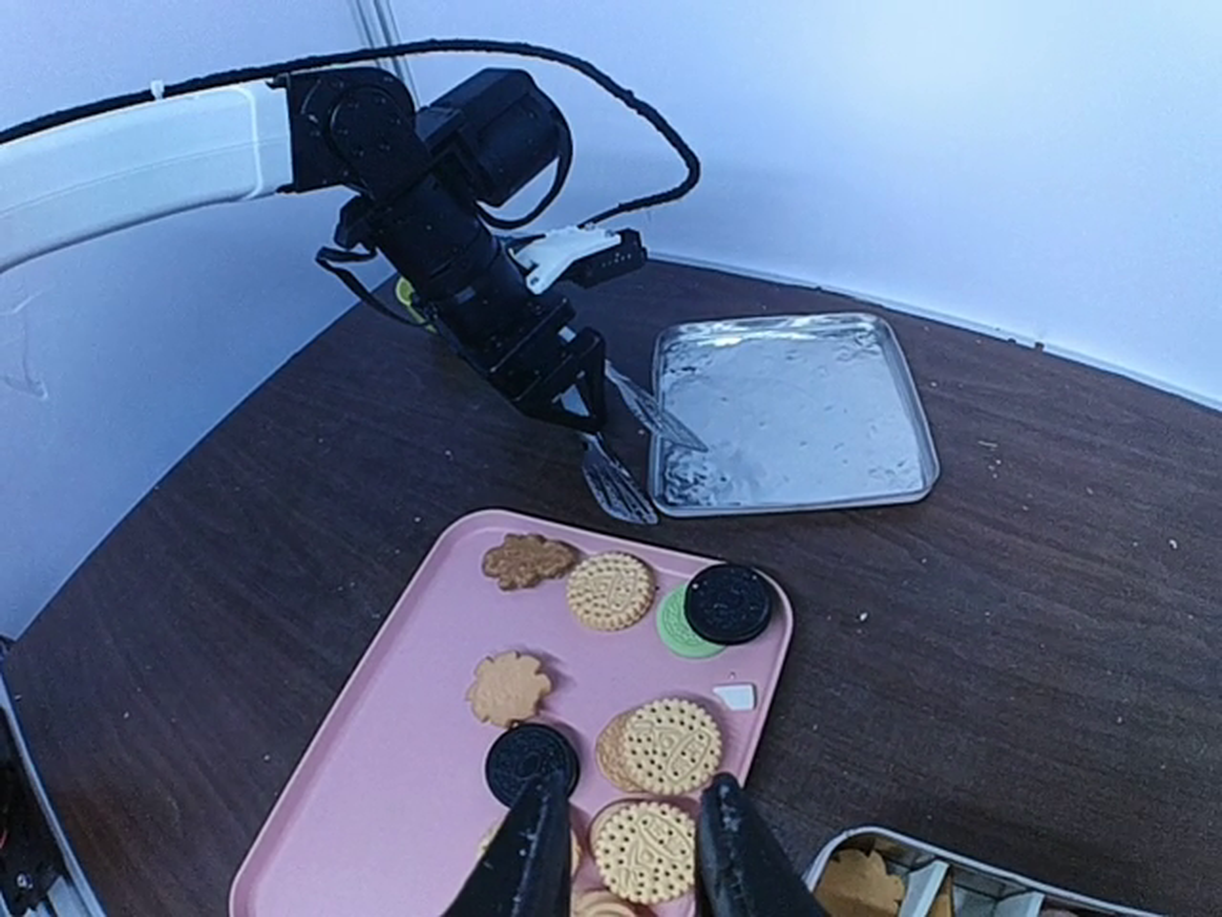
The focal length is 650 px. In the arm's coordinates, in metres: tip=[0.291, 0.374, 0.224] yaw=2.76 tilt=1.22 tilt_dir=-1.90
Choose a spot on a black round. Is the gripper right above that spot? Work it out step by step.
Black round: at (531, 749)
Spot straight below the gripper: (711, 912)
Error right in the image ~ -0.082 m
Error up in the image ~ 0.083 m
Image right, in the arm's axes = (cos(yaw), sin(yaw)) = (cos(2.76), sin(2.76)) = (-0.928, 0.372)
Image up, in the arm's axes = (-sin(yaw), cos(yaw)) = (-0.372, -0.928)
Move = error right * image right + error up * image up = -0.082 * (-0.928, 0.372) + 0.083 * (-0.372, -0.928) = (0.045, -0.108) m
Target = tip + move = (0.291, 0.374) + (0.045, -0.108) = (0.336, 0.266) m
Length of the move = sqrt(0.045**2 + (-0.108)**2) = 0.117 m
Lined up (within 0.02 m)? 0.117 >= 0.02, so no
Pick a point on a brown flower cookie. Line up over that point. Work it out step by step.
Brown flower cookie: at (524, 562)
Spot straight below the gripper: (711, 912)
Error right in the image ~ -0.093 m
Error up in the image ~ 0.197 m
Image right, in the arm's axes = (cos(yaw), sin(yaw)) = (cos(2.76), sin(2.76)) = (-0.928, 0.372)
Image up, in the arm's axes = (-sin(yaw), cos(yaw)) = (-0.372, -0.928)
Move = error right * image right + error up * image up = -0.093 * (-0.928, 0.372) + 0.197 * (-0.372, -0.928) = (0.013, -0.217) m
Target = tip + move = (0.291, 0.374) + (0.013, -0.217) = (0.304, 0.157) m
Length of the move = sqrt(0.013**2 + (-0.217)**2) = 0.217 m
Already lined up (within 0.02 m)? 0.217 >= 0.02, so no
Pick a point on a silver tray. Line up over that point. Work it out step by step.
Silver tray: at (804, 405)
Spot straight below the gripper: (711, 912)
Error right in the image ~ 0.094 m
Error up in the image ~ 0.310 m
Image right, in the arm's axes = (cos(yaw), sin(yaw)) = (cos(2.76), sin(2.76)) = (-0.928, 0.372)
Image up, in the arm's axes = (-sin(yaw), cos(yaw)) = (-0.372, -0.928)
Move = error right * image right + error up * image up = 0.094 * (-0.928, 0.372) + 0.310 * (-0.372, -0.928) = (-0.203, -0.253) m
Target = tip + move = (0.291, 0.374) + (-0.203, -0.253) = (0.088, 0.121) m
Length of the move = sqrt((-0.203)**2 + (-0.253)**2) = 0.324 m
Already lined up (within 0.02 m)? 0.324 >= 0.02, so no
